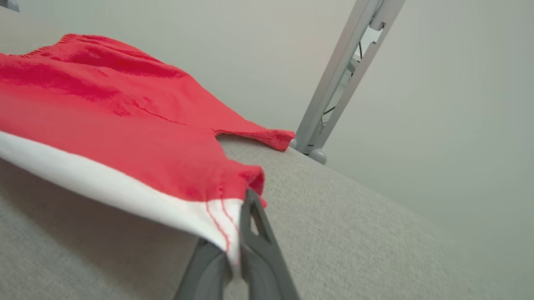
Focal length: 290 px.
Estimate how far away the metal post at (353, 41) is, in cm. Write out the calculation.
True size ≈ 7.1 cm
Edge pixels: (340, 35), (376, 52)
Apparent size = sqrt((376 - 340)^2 + (52 - 35)^2) = 40 px
Distance = focal length * true size / apparent size = 290 * 7.1 / 40 = 51.5 cm
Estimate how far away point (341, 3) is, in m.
0.500
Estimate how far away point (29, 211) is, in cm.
17.8
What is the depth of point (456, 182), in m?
0.539
